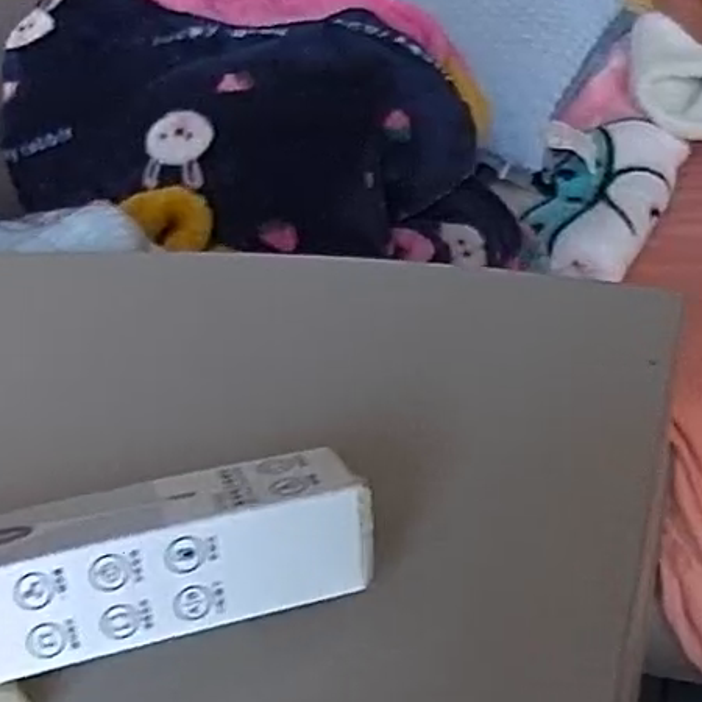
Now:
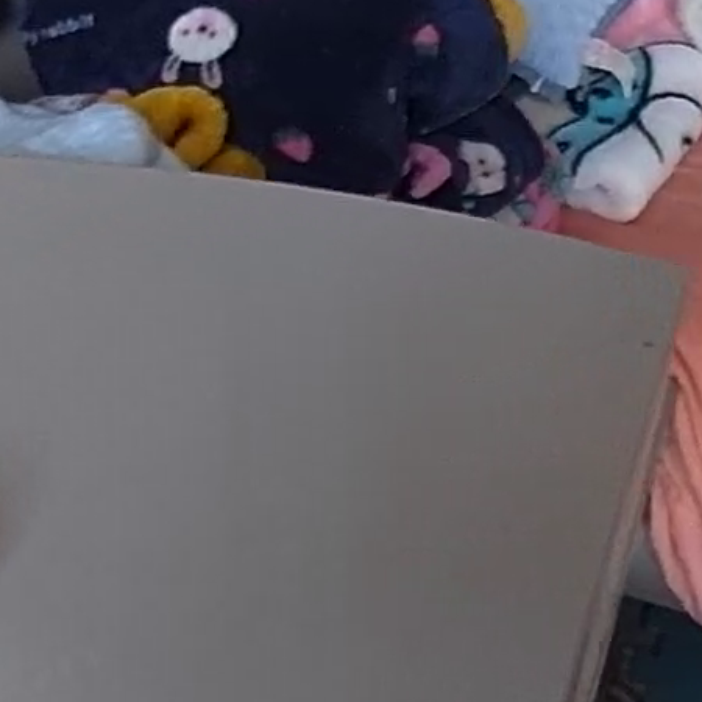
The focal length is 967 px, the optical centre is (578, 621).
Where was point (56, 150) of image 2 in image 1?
[48, 249]
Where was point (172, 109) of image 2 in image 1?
[157, 210]
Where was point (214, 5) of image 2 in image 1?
[188, 108]
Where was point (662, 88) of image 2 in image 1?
[625, 163]
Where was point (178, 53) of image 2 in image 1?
[157, 157]
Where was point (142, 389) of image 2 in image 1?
[161, 449]
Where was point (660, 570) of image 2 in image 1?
[677, 642]
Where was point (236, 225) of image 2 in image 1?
[238, 294]
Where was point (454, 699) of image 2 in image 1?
out of view
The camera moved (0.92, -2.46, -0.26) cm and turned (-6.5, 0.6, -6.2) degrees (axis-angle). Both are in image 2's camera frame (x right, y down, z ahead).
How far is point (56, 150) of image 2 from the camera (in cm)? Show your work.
In image 1: (48, 249)
Lens distortion: too large to triangulate
Estimated depth ≈ 35.2 cm
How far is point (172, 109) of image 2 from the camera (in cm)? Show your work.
In image 1: (157, 210)
Lens distortion: too large to triangulate
Estimated depth ≈ 40.0 cm
